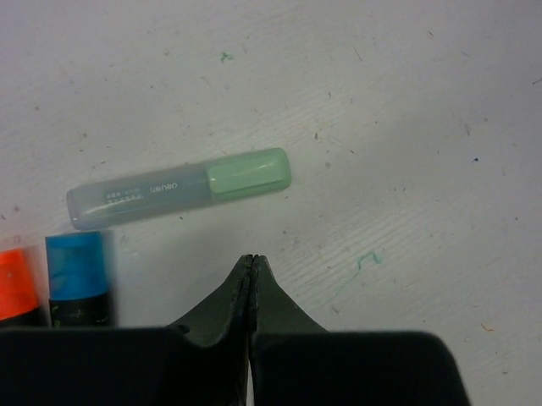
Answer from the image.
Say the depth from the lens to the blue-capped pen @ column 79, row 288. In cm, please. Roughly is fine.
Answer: 16 cm, roughly.
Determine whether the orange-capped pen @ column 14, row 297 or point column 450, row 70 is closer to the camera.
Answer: The orange-capped pen @ column 14, row 297, I think.
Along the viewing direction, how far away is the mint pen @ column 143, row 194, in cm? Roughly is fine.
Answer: Approximately 18 cm.
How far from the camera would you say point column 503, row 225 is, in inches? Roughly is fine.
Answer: I'd estimate 8 in.
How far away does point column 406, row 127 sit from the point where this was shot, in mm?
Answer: Close to 205 mm.
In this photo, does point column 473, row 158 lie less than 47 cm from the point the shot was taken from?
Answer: yes
